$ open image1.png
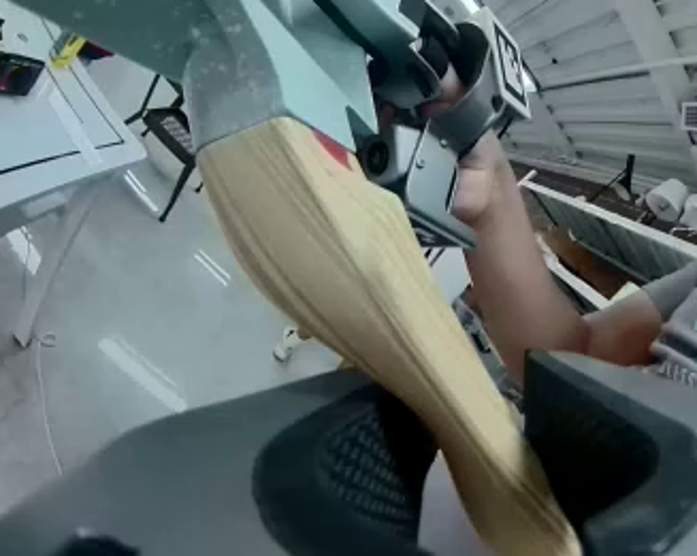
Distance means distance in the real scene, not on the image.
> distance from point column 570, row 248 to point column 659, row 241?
82 cm
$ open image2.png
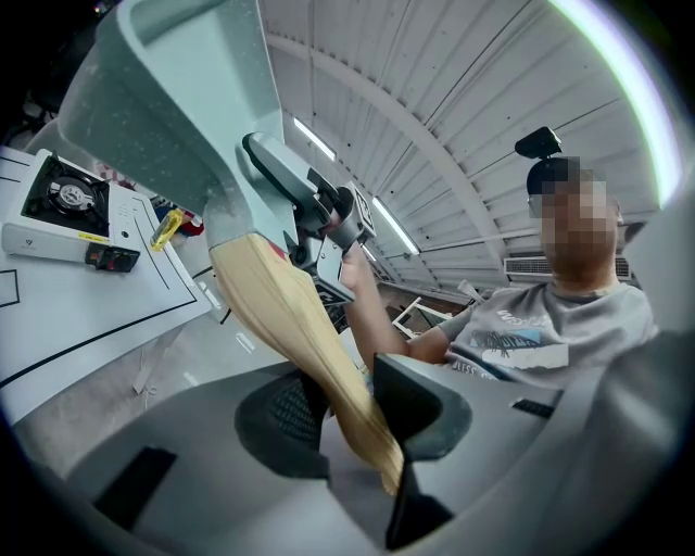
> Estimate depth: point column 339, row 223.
Roughly 18 cm from the viewpoint.
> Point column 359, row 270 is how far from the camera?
Approximately 23 cm.
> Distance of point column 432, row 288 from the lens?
Roughly 383 cm from the viewpoint.
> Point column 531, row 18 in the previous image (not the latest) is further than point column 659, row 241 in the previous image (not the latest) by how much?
I'd say 89 cm.
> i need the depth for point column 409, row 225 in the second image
Approximately 311 cm.
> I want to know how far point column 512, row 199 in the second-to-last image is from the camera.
Point column 512, row 199 in the second-to-last image sits about 22 cm away.
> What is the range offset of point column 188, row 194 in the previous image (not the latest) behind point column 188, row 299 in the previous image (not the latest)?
Close to 45 cm.
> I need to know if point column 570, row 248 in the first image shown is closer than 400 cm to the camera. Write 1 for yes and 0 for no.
1
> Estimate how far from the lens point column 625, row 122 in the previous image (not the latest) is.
About 188 cm from the camera.
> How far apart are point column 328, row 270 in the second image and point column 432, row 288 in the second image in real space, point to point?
423 cm or so.
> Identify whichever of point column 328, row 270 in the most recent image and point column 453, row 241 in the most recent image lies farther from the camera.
Point column 453, row 241 in the most recent image, I'd say.
